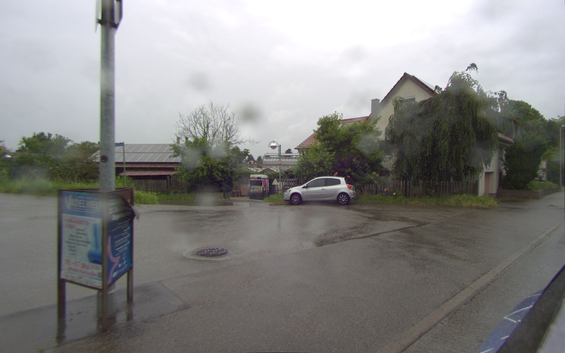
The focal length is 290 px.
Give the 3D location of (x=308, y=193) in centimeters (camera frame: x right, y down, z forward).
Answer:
(160, 106, 1586)

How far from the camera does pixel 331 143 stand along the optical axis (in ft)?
66.6

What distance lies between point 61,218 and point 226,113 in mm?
30824

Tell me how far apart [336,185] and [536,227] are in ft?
27.5

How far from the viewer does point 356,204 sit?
1497 cm

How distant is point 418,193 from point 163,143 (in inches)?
878

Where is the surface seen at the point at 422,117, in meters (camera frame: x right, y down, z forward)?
(8.11, -3.02, 16.50)

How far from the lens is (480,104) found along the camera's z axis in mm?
14437

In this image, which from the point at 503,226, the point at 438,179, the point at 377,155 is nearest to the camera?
the point at 503,226

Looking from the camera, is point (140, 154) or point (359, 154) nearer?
point (359, 154)

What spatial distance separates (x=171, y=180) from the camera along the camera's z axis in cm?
2377

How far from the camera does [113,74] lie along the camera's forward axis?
2973mm

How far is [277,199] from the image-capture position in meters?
17.6

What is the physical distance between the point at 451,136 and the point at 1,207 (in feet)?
62.0

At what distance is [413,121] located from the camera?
16751 mm

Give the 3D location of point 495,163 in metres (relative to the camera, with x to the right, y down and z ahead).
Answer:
(14.78, -0.59, 19.88)

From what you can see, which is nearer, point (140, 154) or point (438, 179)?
point (438, 179)

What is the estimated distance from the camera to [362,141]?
61.8ft

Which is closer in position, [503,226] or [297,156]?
[503,226]

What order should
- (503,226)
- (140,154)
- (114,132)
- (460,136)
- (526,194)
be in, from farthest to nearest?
(140,154), (526,194), (460,136), (503,226), (114,132)

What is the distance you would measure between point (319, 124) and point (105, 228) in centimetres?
1638

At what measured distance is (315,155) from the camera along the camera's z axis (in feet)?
62.4

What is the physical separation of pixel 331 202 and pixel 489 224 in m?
8.87
